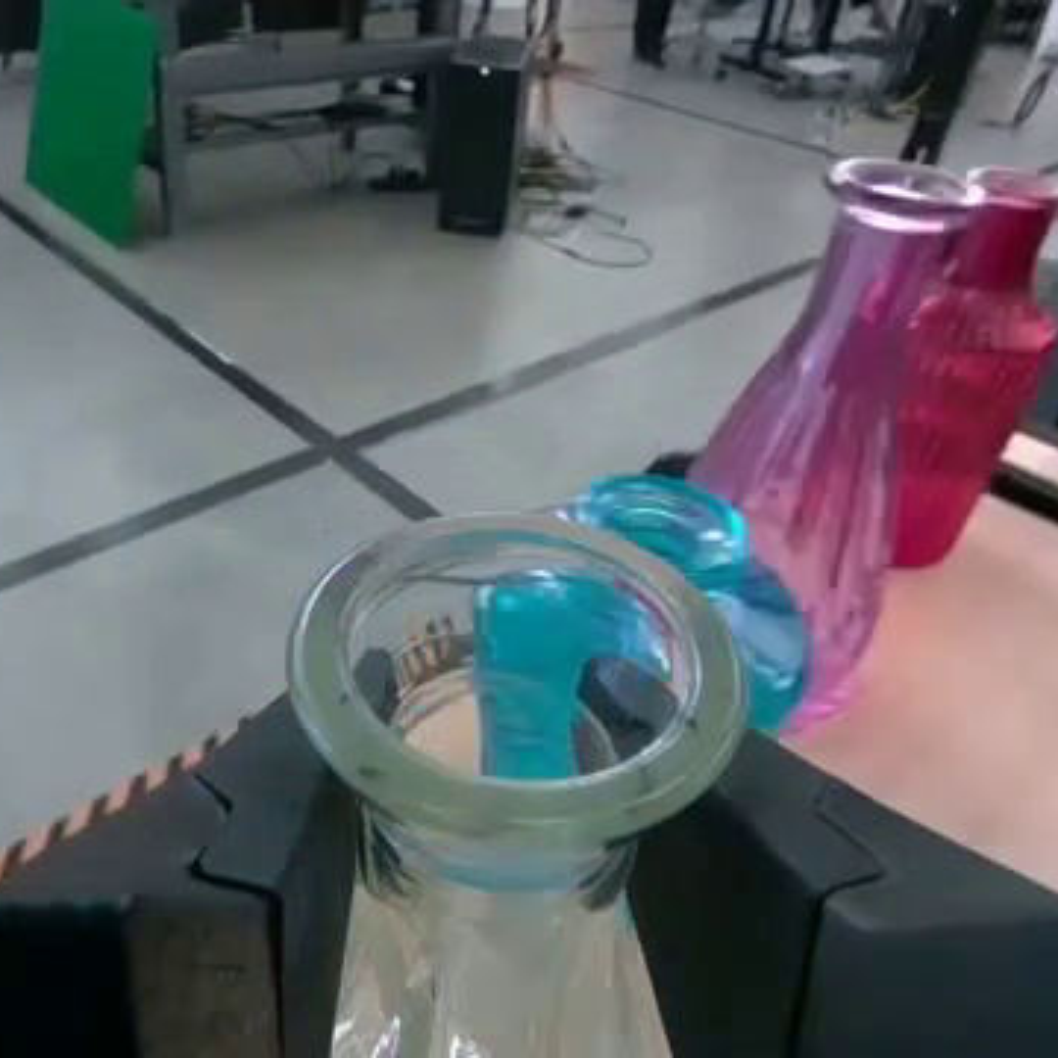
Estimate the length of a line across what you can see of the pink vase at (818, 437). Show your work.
Actual size ≈ 4.2 cm
Endpoints: (726, 416), (895, 455)
Size in the image = √((895 - 726)² + (455 - 416)²) = 173 px
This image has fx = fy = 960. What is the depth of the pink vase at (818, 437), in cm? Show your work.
Distance from the camera = focal length × actual size / size in the image = 960 × 4.2 / 173 = 23.3 cm
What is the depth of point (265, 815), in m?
0.069
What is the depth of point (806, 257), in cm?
352.6
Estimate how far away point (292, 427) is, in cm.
234.4
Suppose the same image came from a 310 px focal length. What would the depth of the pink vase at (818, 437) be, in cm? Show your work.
Distance from the camera = focal length × actual size / size in the image = 310 × 4.2 / 173 = 7.5 cm
